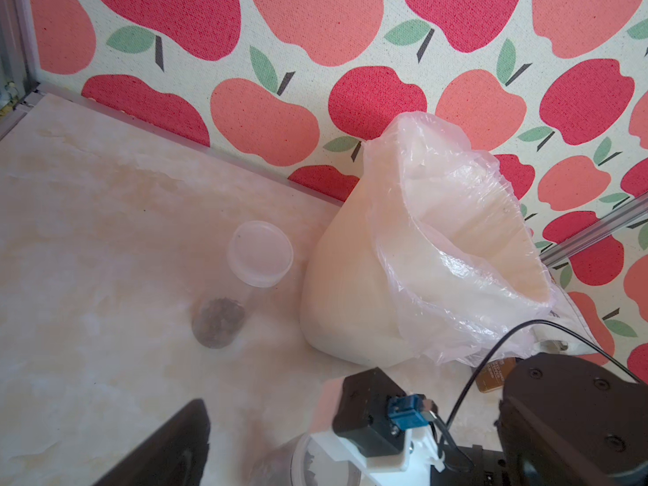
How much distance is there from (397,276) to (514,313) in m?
0.114

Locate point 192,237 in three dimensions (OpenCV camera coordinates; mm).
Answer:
(-181, -8, 436)

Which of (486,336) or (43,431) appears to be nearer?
(486,336)

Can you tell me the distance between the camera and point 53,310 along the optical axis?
326 millimetres

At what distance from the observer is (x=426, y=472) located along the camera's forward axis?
17.1cm

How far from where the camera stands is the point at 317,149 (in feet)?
1.892

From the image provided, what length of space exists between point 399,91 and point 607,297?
29.18 inches

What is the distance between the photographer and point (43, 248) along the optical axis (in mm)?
352

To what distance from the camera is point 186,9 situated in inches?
16.37

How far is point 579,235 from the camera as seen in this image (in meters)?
0.769

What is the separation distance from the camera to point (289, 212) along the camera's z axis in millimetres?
546

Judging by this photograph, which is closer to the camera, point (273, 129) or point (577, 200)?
point (273, 129)

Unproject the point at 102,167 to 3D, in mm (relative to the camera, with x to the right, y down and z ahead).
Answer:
(-294, -96, 431)

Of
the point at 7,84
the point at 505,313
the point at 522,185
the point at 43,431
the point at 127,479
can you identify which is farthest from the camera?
the point at 522,185

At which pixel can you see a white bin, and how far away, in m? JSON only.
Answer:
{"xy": [350, 304], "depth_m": 0.326}

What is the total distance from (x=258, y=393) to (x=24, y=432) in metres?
0.194

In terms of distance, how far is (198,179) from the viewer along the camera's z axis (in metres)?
0.492

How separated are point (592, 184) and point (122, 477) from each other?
921mm
